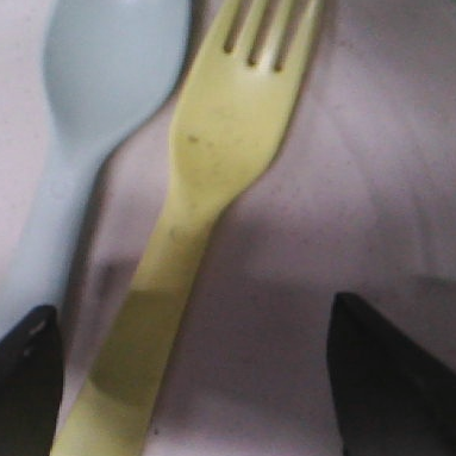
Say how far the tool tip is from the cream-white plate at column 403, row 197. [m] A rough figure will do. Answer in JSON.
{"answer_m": 0.05}
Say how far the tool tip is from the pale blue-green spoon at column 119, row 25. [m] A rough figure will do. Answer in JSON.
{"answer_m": 0.07}
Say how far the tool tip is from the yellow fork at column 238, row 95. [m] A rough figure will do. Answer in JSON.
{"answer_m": 0.05}
